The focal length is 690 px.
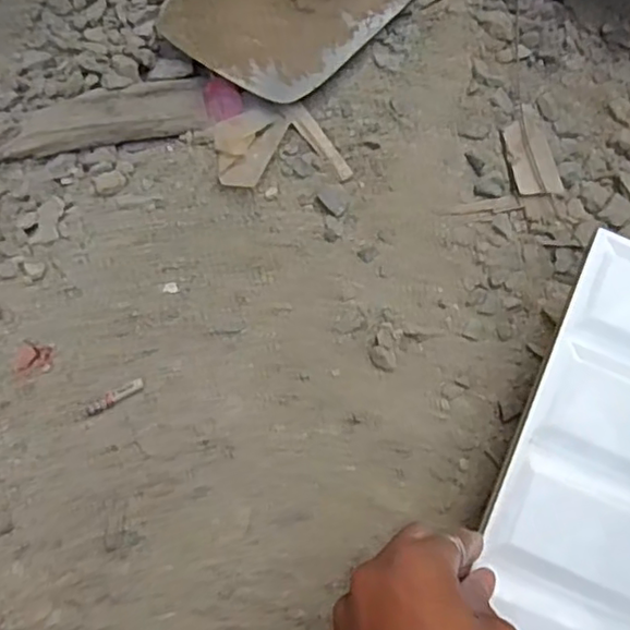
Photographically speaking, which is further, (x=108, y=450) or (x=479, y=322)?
(x=479, y=322)

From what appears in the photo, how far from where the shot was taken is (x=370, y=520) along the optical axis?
1.635 ft

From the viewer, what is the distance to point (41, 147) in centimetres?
53.1

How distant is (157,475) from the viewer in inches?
18.36

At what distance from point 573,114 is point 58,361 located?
0.457 m

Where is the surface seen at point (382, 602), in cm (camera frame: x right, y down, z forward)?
(3.5, 13.7, 35.1)

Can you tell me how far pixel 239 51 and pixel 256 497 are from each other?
0.347m

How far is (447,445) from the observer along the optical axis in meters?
0.514

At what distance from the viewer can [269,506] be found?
1.594 feet

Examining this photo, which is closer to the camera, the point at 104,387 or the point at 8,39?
the point at 104,387

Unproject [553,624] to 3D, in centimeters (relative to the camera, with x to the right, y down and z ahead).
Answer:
(14.5, 18.3, 42.3)

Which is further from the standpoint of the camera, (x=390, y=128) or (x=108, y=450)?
(x=390, y=128)

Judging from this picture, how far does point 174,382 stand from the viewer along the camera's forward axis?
0.486m

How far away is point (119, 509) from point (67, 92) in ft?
1.025

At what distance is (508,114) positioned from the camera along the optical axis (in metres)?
0.564

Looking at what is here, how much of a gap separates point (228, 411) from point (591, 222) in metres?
0.326

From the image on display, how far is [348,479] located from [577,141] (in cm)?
34.1

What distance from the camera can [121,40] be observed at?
22.44 inches

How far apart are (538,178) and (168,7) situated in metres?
0.336

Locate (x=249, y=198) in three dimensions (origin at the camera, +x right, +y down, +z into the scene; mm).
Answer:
(-49, -94, 546)

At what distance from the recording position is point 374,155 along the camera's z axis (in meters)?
0.555
